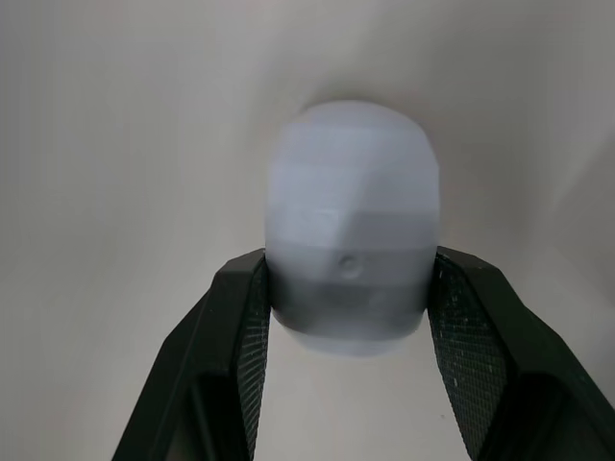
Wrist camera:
The camera sees point (x=327, y=279) at a depth of 8.0 cm.
The camera sees point (x=271, y=198) at a depth of 8.5 cm.
The camera sees point (x=258, y=270) at a depth of 8.0 cm.
